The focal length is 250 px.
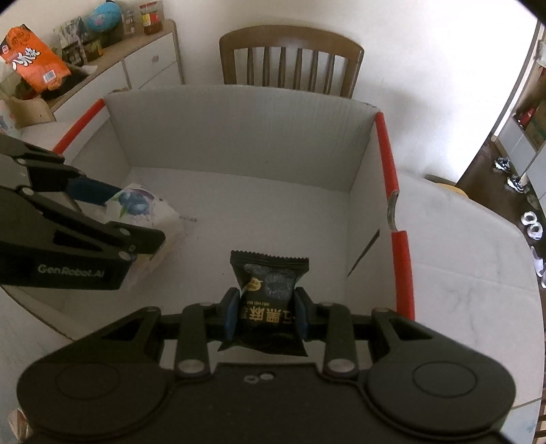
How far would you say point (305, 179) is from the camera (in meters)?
0.266

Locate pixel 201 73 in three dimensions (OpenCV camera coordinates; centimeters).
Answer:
(-27.1, -66.0, 87.7)

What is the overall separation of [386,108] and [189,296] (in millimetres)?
951

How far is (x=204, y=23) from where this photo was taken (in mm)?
675

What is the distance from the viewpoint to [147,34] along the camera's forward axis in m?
0.653

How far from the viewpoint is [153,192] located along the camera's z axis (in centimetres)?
26.9

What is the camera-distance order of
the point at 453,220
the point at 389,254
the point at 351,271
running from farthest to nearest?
1. the point at 453,220
2. the point at 351,271
3. the point at 389,254

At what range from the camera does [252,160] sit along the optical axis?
0.844 feet

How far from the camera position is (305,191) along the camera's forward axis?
270 millimetres

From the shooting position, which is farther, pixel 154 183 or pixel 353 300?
pixel 154 183

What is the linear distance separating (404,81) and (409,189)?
0.699 m

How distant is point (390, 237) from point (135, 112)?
0.258m

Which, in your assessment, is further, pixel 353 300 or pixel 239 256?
pixel 353 300

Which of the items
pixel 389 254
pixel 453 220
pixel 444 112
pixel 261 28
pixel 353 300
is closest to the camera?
pixel 389 254

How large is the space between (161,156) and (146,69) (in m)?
0.672

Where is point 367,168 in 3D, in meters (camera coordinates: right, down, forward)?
(0.086, -0.055, 0.201)

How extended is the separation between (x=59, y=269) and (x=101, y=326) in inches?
5.98

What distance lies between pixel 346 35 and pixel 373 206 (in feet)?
2.613

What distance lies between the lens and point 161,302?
0.204 metres

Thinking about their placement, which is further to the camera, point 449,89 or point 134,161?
point 449,89

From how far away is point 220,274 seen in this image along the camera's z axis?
0.221 meters

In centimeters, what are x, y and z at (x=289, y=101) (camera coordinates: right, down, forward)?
(1.9, -11.1, 19.3)

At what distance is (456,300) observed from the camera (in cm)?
20.6
